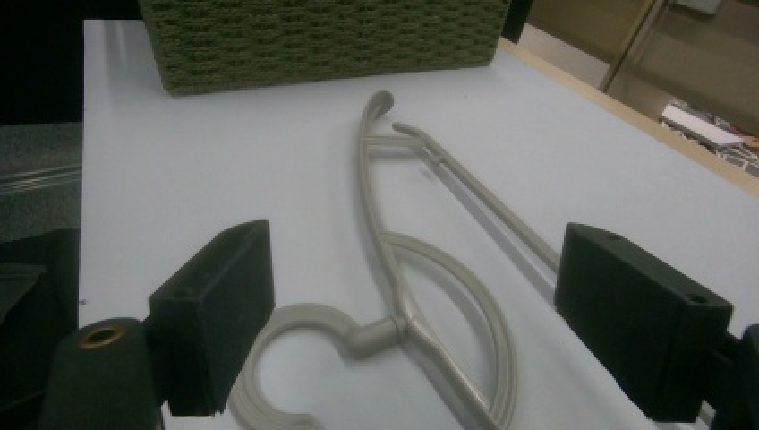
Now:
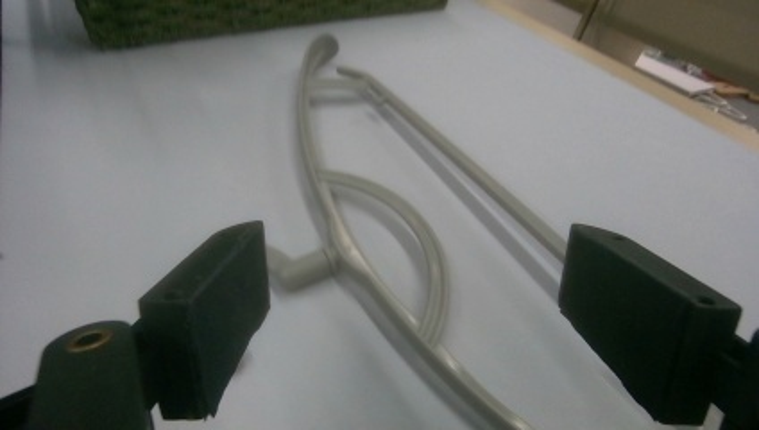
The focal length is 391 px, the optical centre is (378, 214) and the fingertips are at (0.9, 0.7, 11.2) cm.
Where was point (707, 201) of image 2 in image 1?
out of view
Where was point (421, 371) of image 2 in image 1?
out of view
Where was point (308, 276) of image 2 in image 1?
[377, 344]
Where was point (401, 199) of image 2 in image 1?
[462, 266]
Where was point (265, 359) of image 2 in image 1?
[335, 427]
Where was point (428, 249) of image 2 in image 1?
[493, 322]
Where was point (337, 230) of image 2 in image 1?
[400, 294]
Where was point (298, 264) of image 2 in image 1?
[366, 330]
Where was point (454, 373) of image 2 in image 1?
out of view
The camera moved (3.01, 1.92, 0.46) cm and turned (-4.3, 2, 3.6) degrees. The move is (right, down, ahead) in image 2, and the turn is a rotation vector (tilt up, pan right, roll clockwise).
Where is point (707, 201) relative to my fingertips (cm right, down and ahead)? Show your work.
Match in image 1: out of view, so can't triangulate
Estimated depth ≈ 26.6 cm
Right of the camera ≈ 22.7 cm
Down from the camera ≈ -0.9 cm
From the fingertips = (right, down, depth) - fingertips = (22.7, -0.9, 26.6) - (0.9, 0.7, 11.2) = (21.8, -1.6, 15.4) cm
Is that point where the fingertips would close? no
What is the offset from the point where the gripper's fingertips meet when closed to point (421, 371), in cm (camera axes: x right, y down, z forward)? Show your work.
Match in image 1: out of view, so can't triangulate
Estimated depth ≈ 16.6 cm
Right of the camera = (x - centre x) · depth / focal length = (421 - 378) · 16.6 / 391 = 1.8 cm
Down from the camera = (y - centre y) · depth / focal length = (371 - 214) · 16.6 / 391 = 6.7 cm
From the fingertips = (right, down, depth) - fingertips = (1.8, 6.7, 16.6) - (0.9, 0.7, 11.2) = (0.9, 6.0, 5.4) cm
Is that point where the fingertips would close? no
